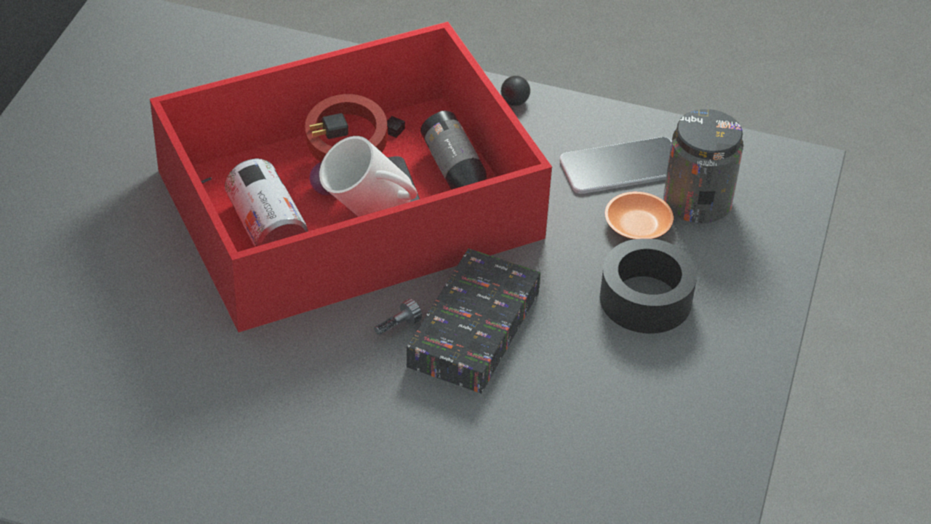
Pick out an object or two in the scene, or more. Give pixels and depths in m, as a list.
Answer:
- bolt [406,314]: 2.084 m

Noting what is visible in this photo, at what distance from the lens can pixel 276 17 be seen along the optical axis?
4.027m

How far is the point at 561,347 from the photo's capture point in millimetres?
2081

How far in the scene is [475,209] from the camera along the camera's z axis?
6.937ft

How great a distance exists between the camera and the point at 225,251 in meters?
2.015

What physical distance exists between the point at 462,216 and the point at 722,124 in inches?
13.58

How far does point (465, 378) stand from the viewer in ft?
6.627

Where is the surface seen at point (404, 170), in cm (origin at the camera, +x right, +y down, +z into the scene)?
(-7.8, -11.6, 226.8)

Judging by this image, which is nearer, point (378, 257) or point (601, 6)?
point (378, 257)

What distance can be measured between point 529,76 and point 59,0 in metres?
1.643

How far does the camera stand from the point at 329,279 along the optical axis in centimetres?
208.6

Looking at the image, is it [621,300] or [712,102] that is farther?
[712,102]

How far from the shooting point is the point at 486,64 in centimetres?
393.6

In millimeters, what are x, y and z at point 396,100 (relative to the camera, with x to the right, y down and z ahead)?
(-91, -212, 2352)

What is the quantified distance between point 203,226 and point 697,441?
624 mm

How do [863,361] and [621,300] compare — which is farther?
[863,361]

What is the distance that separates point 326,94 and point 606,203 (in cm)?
38.4

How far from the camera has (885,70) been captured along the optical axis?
396.7 centimetres
